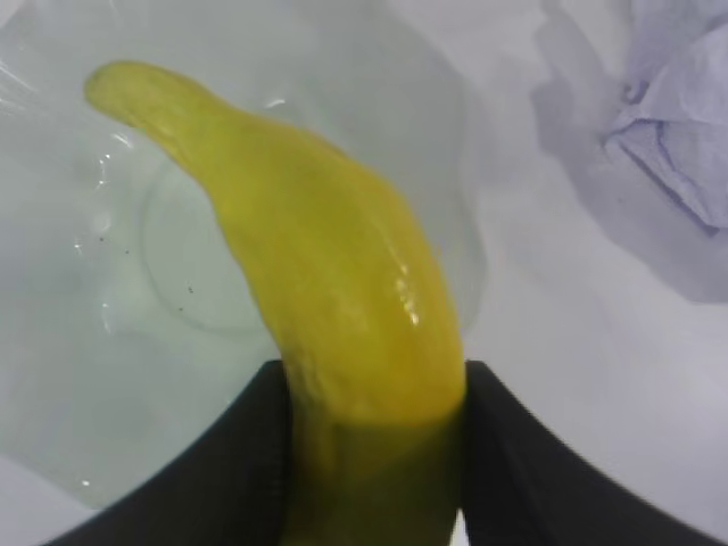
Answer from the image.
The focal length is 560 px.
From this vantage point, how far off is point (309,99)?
25.8 cm
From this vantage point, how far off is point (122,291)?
26.0 cm
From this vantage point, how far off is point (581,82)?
24.6 cm
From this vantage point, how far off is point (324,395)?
9.9 cm
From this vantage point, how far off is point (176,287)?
26.2 cm
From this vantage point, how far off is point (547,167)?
24.5 cm
